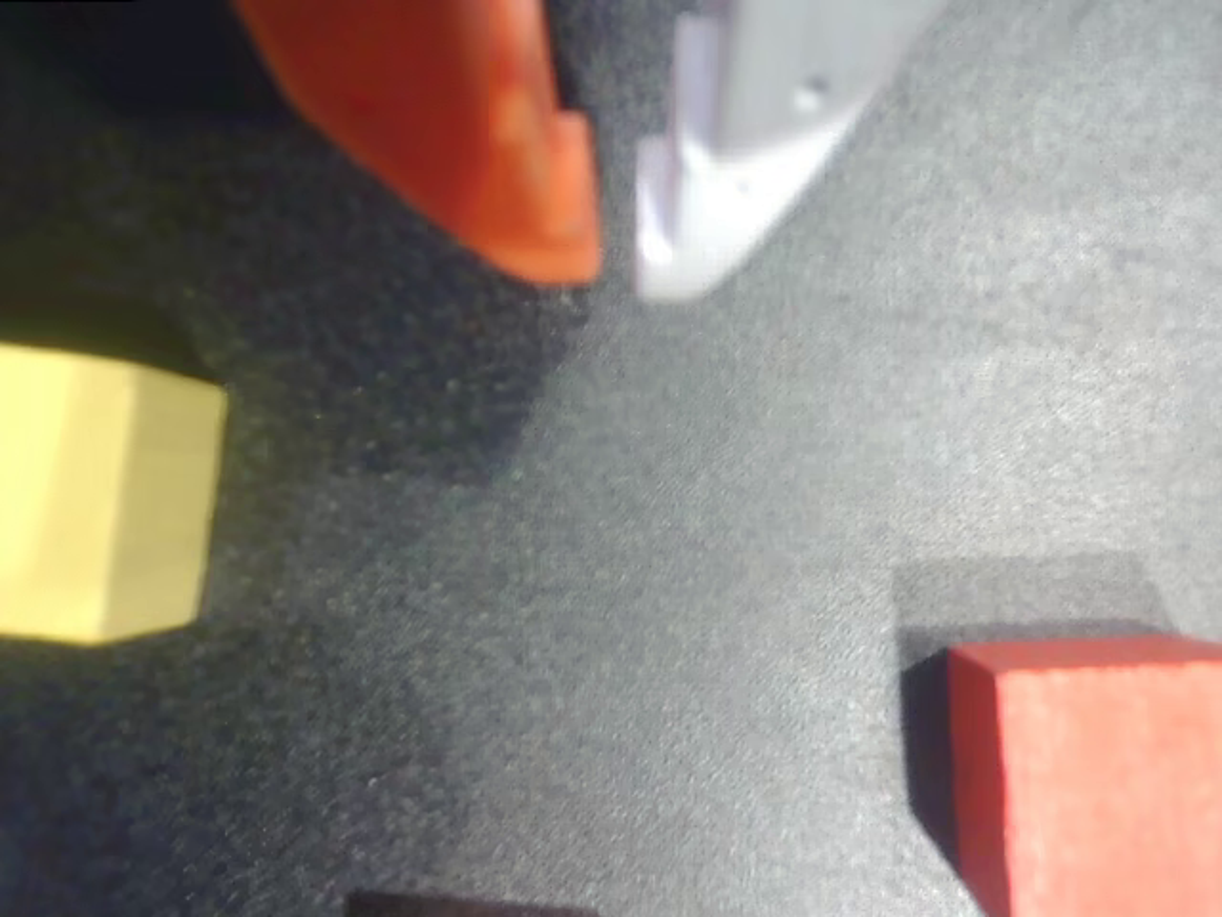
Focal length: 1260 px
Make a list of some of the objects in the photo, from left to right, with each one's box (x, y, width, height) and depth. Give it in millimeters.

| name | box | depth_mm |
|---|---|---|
| yellow block | [0, 344, 225, 300] | 133 |
| red block | [949, 636, 273, 281] | 128 |

